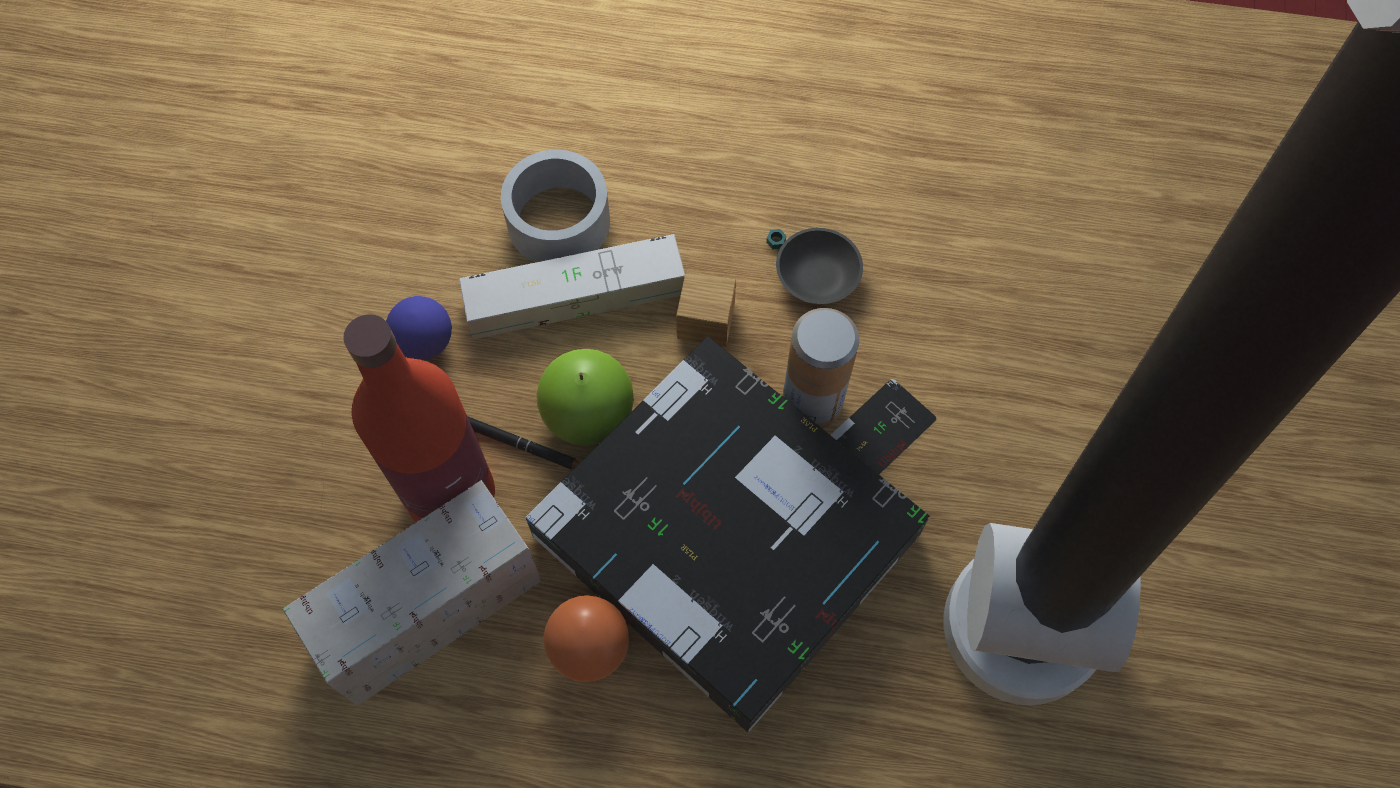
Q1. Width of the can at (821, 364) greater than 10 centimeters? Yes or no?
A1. no

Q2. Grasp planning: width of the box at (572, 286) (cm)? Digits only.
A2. 5.4

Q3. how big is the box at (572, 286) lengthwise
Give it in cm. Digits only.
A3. 19.4

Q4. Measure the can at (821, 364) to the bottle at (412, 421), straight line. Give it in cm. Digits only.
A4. 31.5

